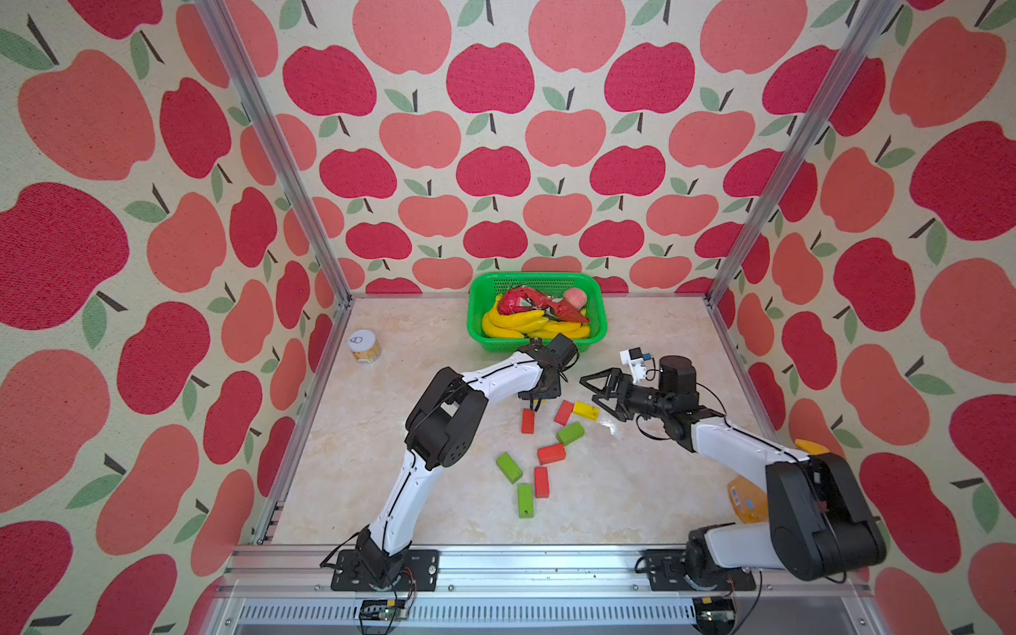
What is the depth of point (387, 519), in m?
0.632
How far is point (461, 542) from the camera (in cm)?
79.6
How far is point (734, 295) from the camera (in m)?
1.175
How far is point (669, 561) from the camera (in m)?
0.758
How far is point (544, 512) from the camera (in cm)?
82.7
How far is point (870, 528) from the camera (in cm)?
43.6
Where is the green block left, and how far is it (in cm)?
(506, 463), 87.9 cm
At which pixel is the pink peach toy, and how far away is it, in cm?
(577, 296), 113.8 cm
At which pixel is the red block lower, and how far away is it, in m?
(541, 474), 0.863 m
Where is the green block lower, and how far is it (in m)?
(525, 501), 0.826 m
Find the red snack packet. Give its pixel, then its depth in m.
(515, 300), 1.104 m
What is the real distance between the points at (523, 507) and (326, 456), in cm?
46.8
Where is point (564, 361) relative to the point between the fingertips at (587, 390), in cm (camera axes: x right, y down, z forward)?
-5.5, -6.6, -3.0
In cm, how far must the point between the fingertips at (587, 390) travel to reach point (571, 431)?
12.8
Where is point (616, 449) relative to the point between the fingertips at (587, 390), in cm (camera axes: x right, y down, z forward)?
8.1, 14.9, 5.5
